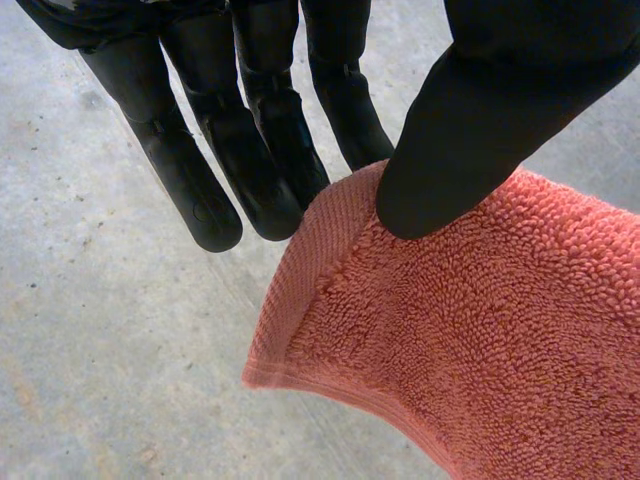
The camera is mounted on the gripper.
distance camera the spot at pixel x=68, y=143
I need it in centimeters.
74.6 cm
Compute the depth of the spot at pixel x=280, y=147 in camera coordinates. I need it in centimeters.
13.8 cm
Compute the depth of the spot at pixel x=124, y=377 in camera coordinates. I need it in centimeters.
62.8 cm
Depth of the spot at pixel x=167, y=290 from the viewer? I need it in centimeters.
69.4 cm
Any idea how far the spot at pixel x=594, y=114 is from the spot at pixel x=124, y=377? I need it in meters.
1.421 m
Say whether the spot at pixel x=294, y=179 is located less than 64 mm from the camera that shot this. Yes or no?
No
